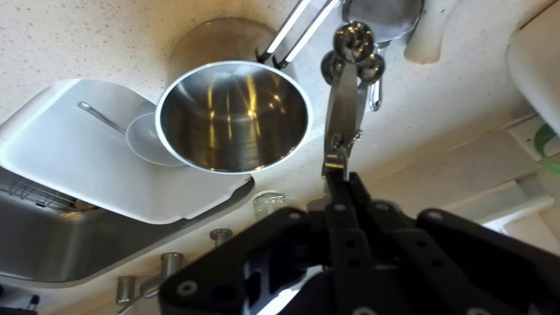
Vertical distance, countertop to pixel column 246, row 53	8.0 centimetres.
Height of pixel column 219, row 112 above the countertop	1.9 centimetres.
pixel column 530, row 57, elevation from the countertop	4.8 centimetres.
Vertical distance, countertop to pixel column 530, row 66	5.3 centimetres.
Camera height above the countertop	35.9 centimetres.
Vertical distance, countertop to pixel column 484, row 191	10.5 centimetres.
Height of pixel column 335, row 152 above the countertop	26.0 centimetres.
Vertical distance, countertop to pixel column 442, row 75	0.0 centimetres.
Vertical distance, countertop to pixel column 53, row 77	0.0 centimetres.
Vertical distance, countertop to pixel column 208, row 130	4.6 centimetres.
